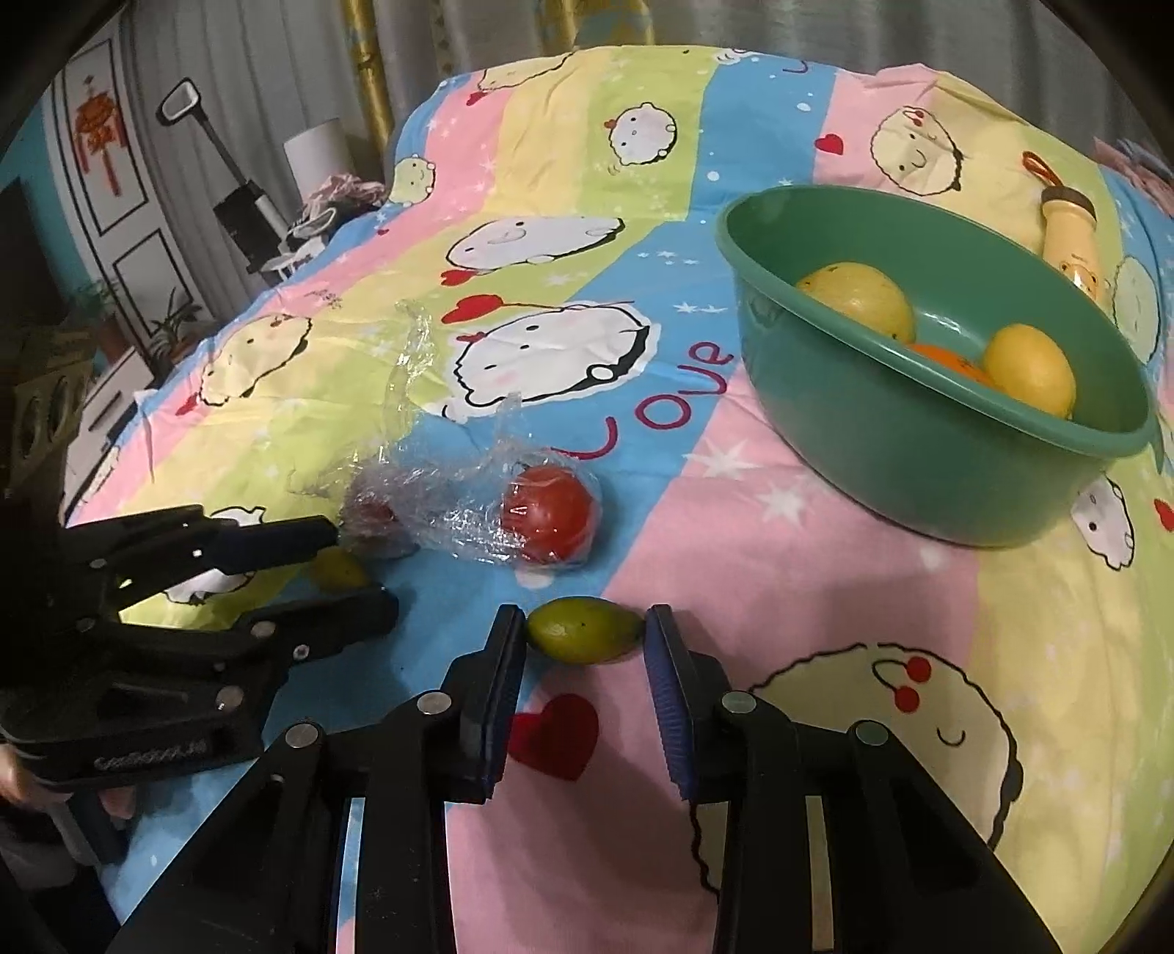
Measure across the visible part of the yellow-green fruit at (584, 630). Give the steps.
Physical size ≈ 1.8 cm
Opposite edges: (584, 596), (584, 664)
Apparent size = 664 - 596 = 68 px
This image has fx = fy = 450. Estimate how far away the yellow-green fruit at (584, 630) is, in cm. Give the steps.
Depth = focal length * physical size / apparent size = 450 * 1.8 / 68 = 11.9 cm
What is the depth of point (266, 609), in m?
0.10
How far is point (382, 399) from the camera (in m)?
0.23
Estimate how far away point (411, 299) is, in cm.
31.0
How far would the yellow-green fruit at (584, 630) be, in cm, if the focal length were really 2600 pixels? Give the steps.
Depth = focal length * physical size / apparent size = 2600 * 1.8 / 68 = 68.8 cm
